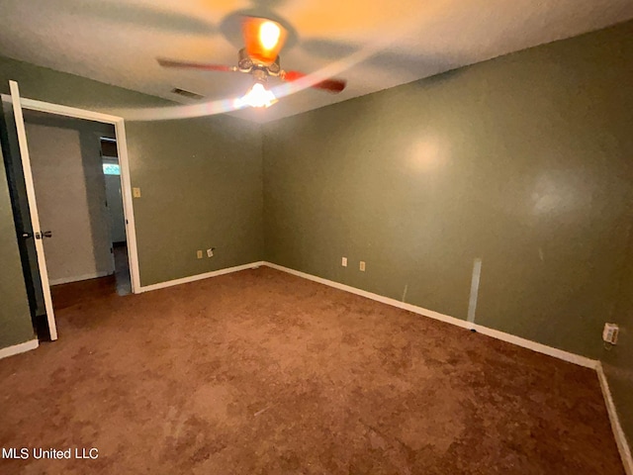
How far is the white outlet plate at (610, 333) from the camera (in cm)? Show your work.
Edges: (613, 323), (609, 344)
Physical size: about 14.4 cm
Size in pixels = sqrt((613 - 609)^2 + (344 - 323)^2) = 21 px
Focal length: about 270 px
Distance = focal length * physical size / size in pixels = 270 * 14.4 / 21 = 185.1 cm
